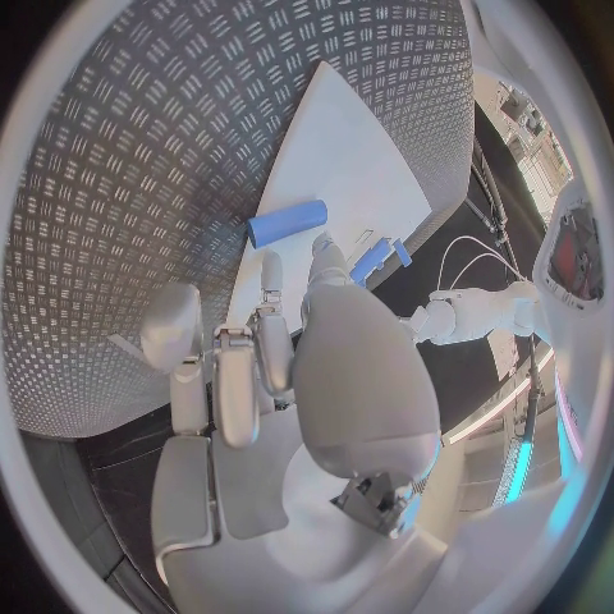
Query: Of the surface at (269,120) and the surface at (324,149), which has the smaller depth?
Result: the surface at (269,120)
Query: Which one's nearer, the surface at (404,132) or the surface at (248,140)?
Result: the surface at (248,140)
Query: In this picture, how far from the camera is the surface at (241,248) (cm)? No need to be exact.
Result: 12 cm
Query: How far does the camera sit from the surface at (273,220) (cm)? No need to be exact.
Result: 10 cm
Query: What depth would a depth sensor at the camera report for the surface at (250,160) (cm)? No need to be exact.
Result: 7 cm
